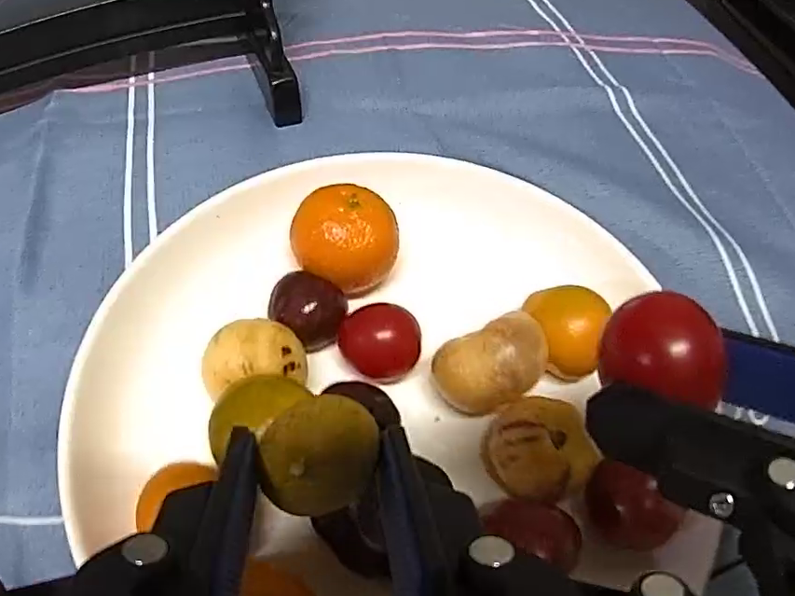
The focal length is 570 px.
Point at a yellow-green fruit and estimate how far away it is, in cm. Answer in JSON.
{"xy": [317, 451], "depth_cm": 11.2}
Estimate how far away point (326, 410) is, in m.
0.12
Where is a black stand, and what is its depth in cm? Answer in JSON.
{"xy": [152, 18], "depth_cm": 31.9}
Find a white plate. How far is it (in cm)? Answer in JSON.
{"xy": [483, 237], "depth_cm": 25.4}
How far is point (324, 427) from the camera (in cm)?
11.4
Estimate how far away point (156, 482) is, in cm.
17.2
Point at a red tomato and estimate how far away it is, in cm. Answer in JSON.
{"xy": [659, 341], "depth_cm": 10.2}
